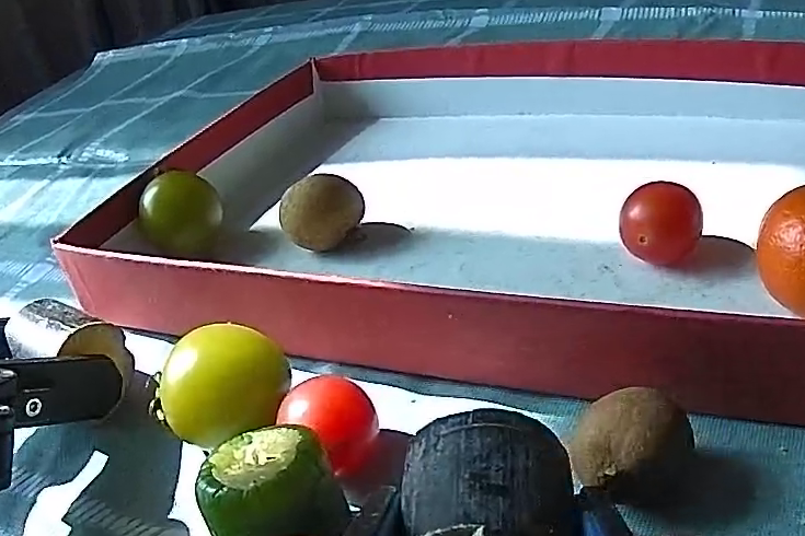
Horizontally in the camera view, the space between the cherry tomato at [662, 217] and the green tomato at [223, 379] lies on which side of the green tomato at [223, 379], right or left?
A. left
B. right
Answer:
B. right
If the photo were read like a map with north at the top, which of the green tomato at [223, 379] or the cherry tomato at [662, 217] would be further south?
A. the cherry tomato
B. the green tomato
Answer:
B. the green tomato
If you extend the line from the cherry tomato at [662, 217] through the green tomato at [223, 379] beyond the green tomato at [223, 379], does it keep heading left or right horizontally?
A. left
B. right
Answer:
A. left
